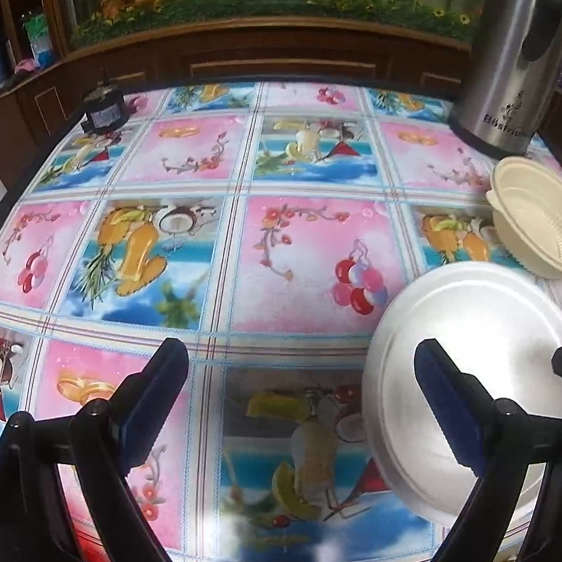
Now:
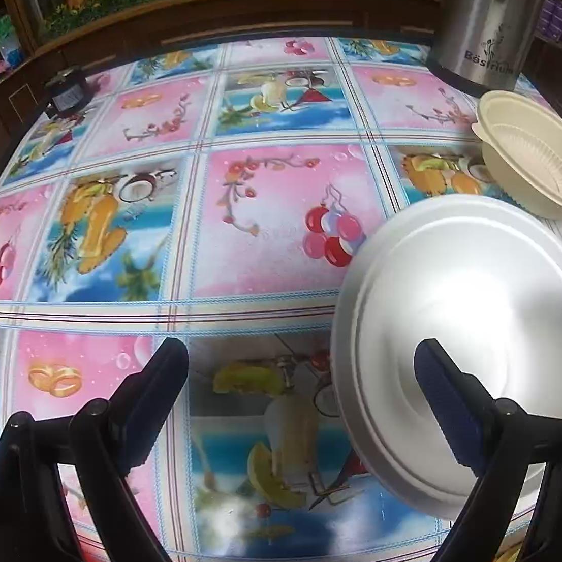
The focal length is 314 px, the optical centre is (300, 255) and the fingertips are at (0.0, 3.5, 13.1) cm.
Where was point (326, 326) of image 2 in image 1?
[350, 366]
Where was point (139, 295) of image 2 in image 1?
[179, 324]
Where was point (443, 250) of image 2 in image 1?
[455, 308]
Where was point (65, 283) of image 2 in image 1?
[102, 302]
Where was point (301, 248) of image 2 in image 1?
[330, 296]
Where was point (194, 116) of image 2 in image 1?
[232, 155]
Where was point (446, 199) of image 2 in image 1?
[459, 265]
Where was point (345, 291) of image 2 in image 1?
[375, 343]
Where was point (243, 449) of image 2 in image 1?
[269, 467]
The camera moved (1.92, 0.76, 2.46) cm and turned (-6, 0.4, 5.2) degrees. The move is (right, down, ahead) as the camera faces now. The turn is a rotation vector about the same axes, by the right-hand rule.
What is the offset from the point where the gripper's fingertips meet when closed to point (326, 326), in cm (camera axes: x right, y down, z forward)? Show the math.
Match in image 1: (350, 366)
Lens distortion: too large to triangulate
Depth: about 15.9 cm
Right of the camera = (x - centre x) * depth / focal length = (326 - 300) * 15.9 / 314 = 1.3 cm
Down from the camera = (y - centre y) * depth / focal length = (326 - 255) * 15.9 / 314 = 3.6 cm
From the fingertips = (right, down, depth) - fingertips = (1.3, 3.6, 15.9) - (0.0, 3.5, 13.1) = (1.3, 0.1, 2.8) cm
Is that point where the fingertips would close? no
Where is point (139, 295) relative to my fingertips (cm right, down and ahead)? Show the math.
Match in image 1: (179, 324)
Lens distortion: too large to triangulate
Depth: about 16.8 cm
Right of the camera: about -9.6 cm
Down from the camera: about 2.4 cm
From the fingertips = (right, down, depth) - fingertips = (-9.6, 2.4, 16.8) - (0.0, 3.5, 13.1) = (-9.6, -1.1, 3.7) cm
Is that point where the fingertips would close? no
